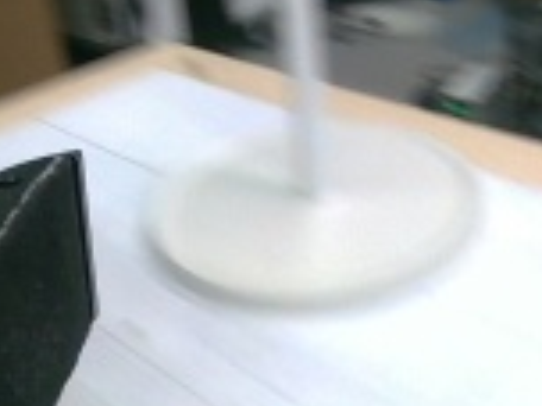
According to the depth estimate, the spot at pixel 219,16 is 1.76 meters from the camera.
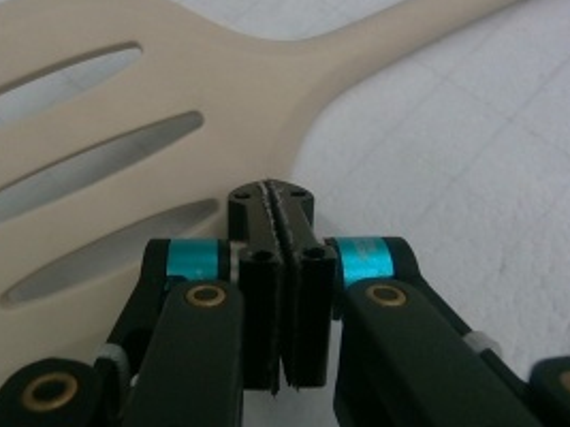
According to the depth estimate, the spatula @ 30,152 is 0.11 meters from the camera.
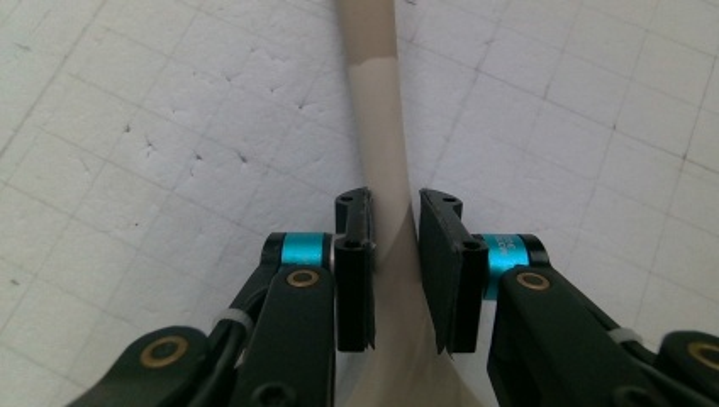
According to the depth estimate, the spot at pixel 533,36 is 0.12 meters from the camera.
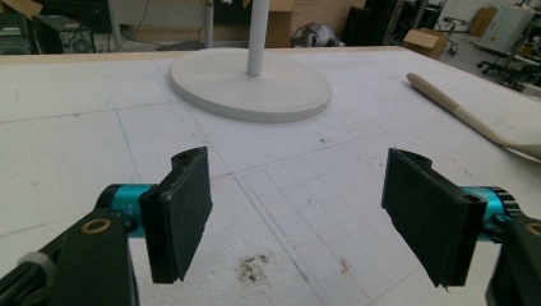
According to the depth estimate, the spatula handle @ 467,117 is 0.37 meters from the camera.
